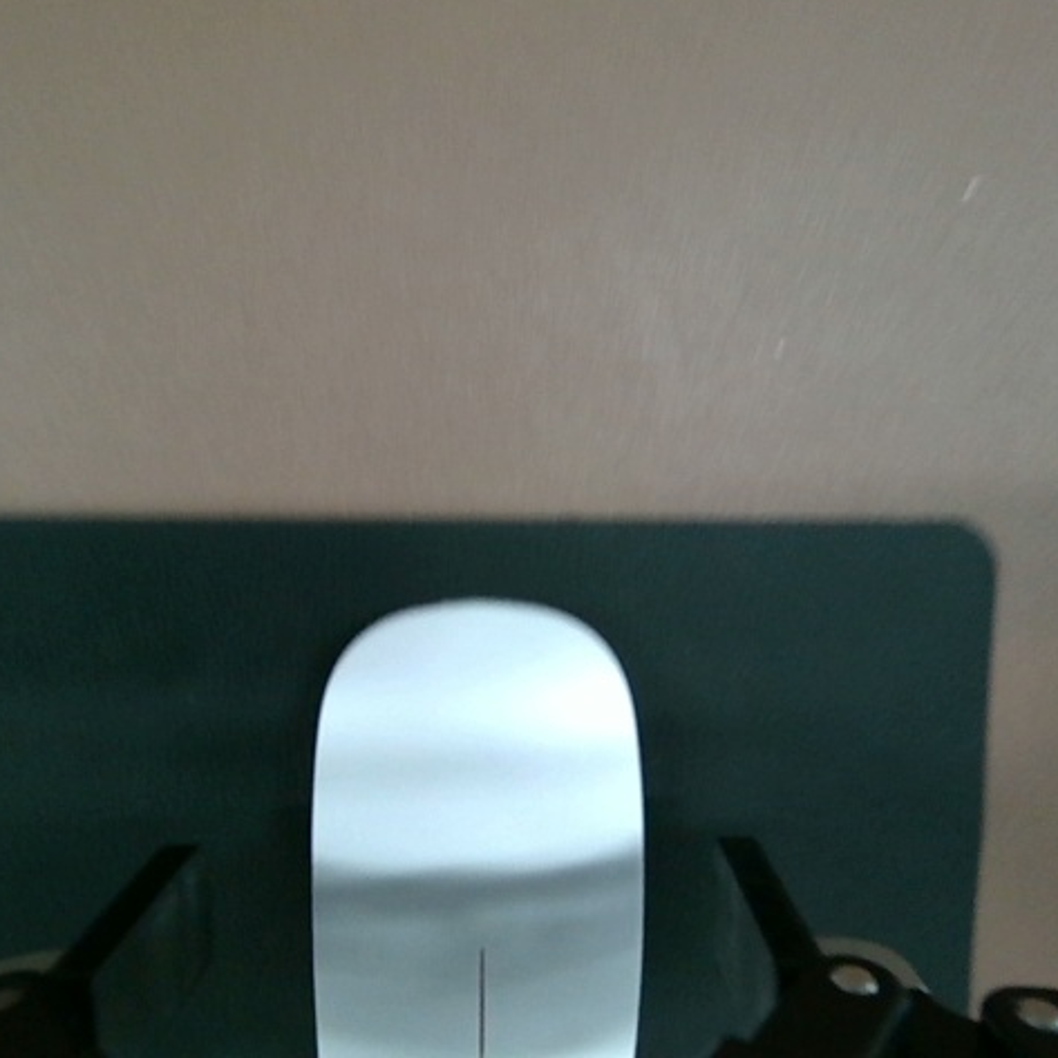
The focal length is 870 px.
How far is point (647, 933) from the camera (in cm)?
17.7
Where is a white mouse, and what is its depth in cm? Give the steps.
Location: (479, 815)
Edges: (312, 828), (643, 828)
Span in the image = 643 - 312 = 331 px
Physical span: about 6.1 cm
Depth = focal length * physical span / span in the image = 870 * 6.1 / 331 = 16.0 cm
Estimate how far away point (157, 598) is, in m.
0.16
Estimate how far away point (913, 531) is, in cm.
17.4
